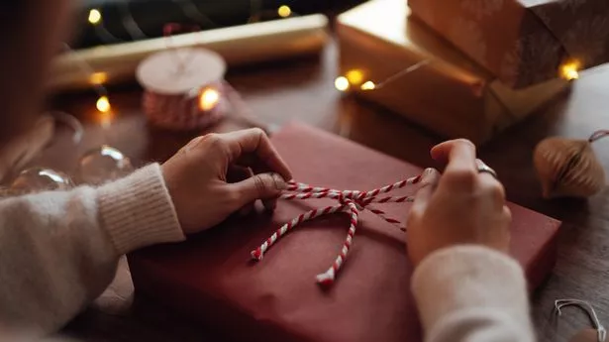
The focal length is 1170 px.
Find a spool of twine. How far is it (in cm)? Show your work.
Location: (182, 87)
Edges: (154, 54), (213, 124)
Apparent span = √((213 − 154)² + (124 − 54)²) = 92 px
Physical span ≈ 8.0 cm
Depth = focal length × physical span ÷ apparent span = 1170 × 8.0 ÷ 92 = 101.7 cm
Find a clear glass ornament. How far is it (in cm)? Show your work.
Location: (40, 181)
Edges: (11, 183), (70, 179)
Apparent span = √((70 − 11)² + (183 − 179)²) = 59 px
Physical span ≈ 4.8 cm
Depth = focal length × physical span ÷ apparent span = 1170 × 4.8 ÷ 59 = 95.2 cm
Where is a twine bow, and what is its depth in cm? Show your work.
Location: (345, 205)
Edges: (252, 251), (420, 179)
Apparent span = √((420 − 252)² + (251 − 179)²) = 183 px
Physical span ≈ 13.5 cm
Depth = focal length × physical span ÷ apparent span = 1170 × 13.5 ÷ 183 = 86.3 cm
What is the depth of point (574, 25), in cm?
89.9
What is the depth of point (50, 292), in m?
0.83
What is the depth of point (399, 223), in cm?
84.5
